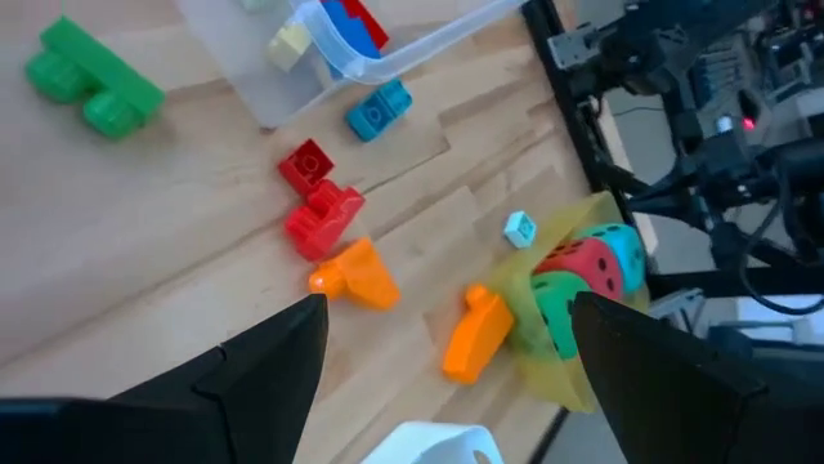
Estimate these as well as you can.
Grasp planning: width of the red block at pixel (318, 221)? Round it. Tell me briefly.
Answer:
Best guess: 4 cm.
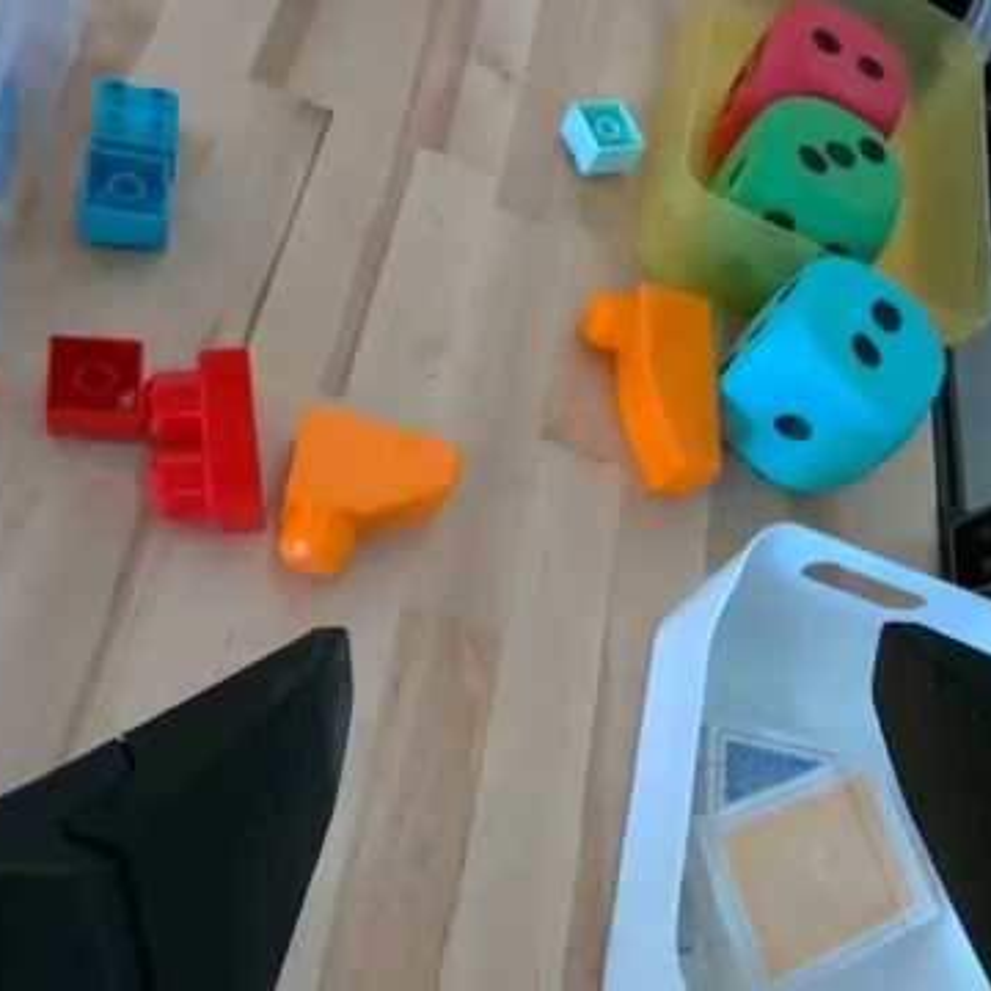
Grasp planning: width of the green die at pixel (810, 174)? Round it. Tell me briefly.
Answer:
Best guess: 8 cm.
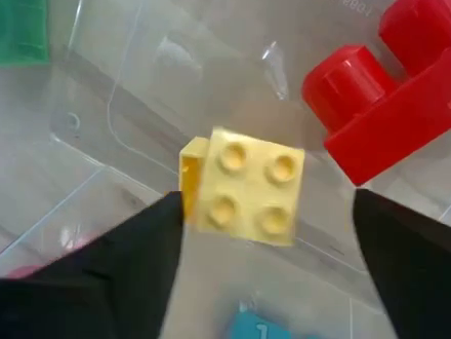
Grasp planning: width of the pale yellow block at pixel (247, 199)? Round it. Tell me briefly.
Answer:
Best guess: 3 cm.
